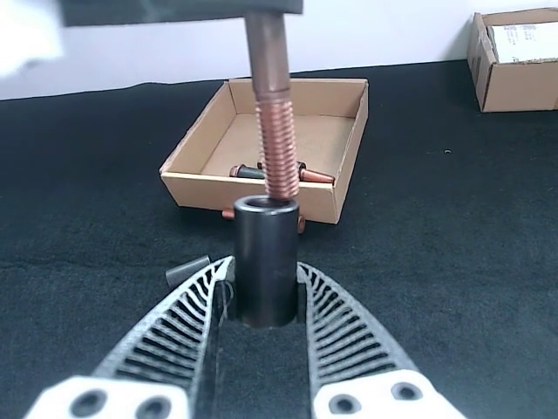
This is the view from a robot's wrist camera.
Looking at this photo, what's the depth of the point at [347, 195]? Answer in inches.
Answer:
~13.3 in
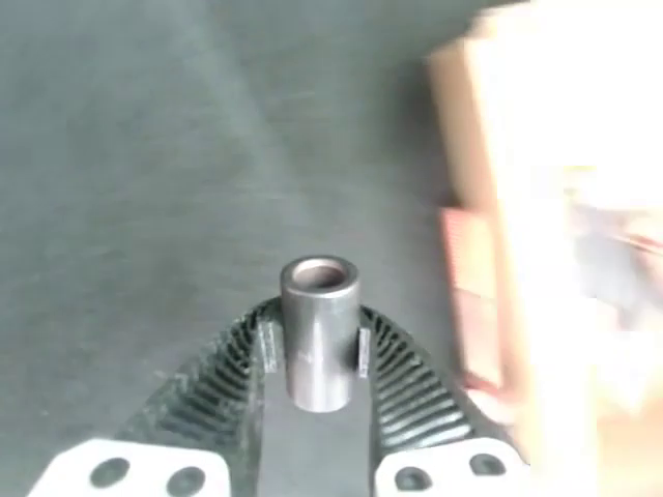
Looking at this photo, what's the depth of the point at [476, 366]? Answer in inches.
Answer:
~7.9 in
